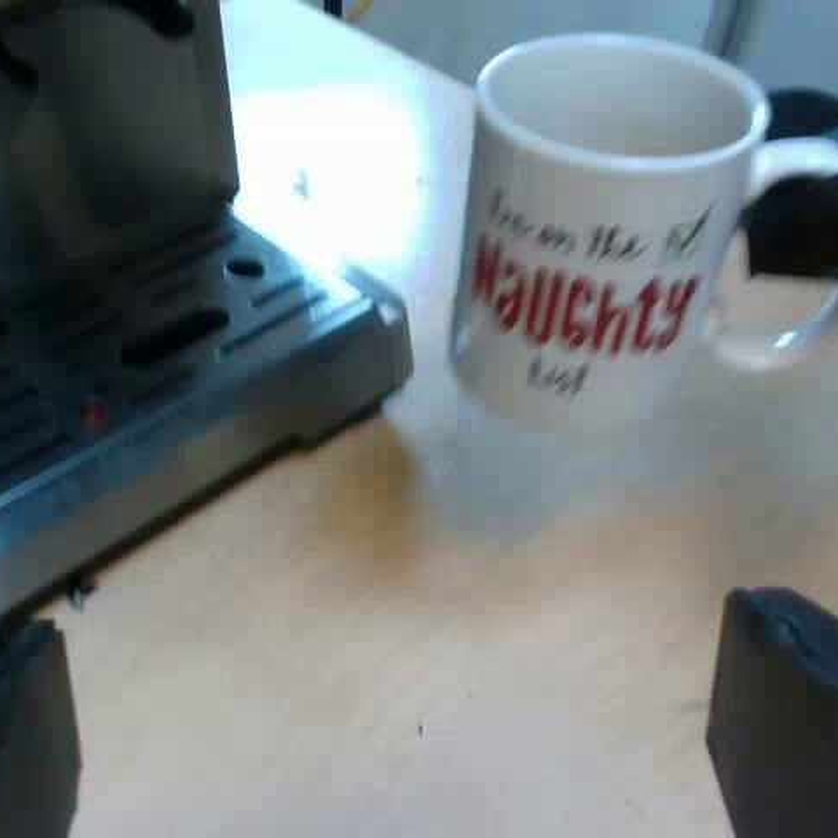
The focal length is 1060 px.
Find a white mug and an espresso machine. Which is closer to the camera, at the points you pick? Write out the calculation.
White mug: at (599, 245), depth ≈ 28.5 cm
Espresso machine: at (49, 123), depth ≈ 44.6 cm
Comparison: 28.5 < 44.6
Closer: white mug
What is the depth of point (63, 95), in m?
0.444
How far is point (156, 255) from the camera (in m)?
0.500
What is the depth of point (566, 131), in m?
0.337
